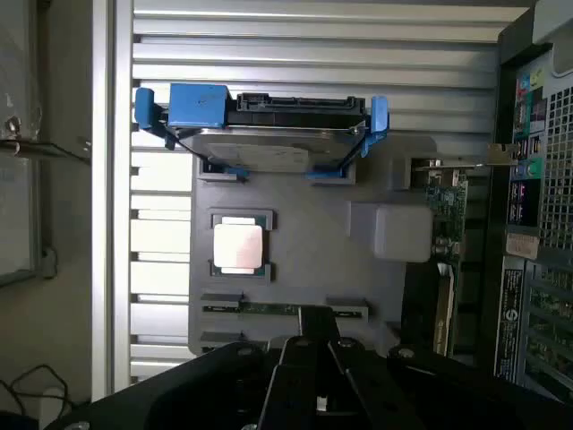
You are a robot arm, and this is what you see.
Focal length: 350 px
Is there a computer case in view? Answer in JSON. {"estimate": true}
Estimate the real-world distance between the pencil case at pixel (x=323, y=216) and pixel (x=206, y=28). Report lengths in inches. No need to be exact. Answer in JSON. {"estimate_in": null}
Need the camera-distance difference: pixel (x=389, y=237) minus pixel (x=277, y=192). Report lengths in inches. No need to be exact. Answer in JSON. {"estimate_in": -5}
